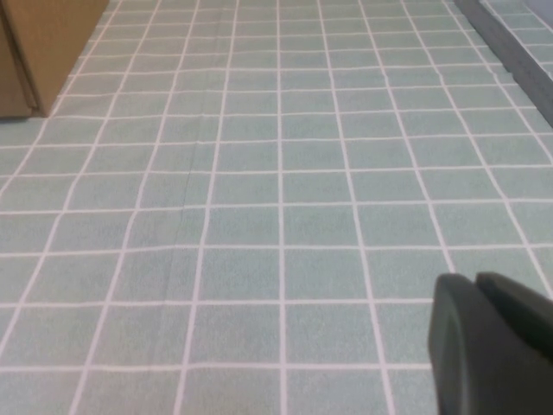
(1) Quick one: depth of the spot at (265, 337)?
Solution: 26 cm.
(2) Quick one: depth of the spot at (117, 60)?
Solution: 51 cm.
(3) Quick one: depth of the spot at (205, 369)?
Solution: 25 cm.
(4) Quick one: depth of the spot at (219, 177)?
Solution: 36 cm.
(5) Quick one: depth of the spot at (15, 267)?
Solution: 30 cm.
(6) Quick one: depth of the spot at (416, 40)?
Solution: 52 cm.
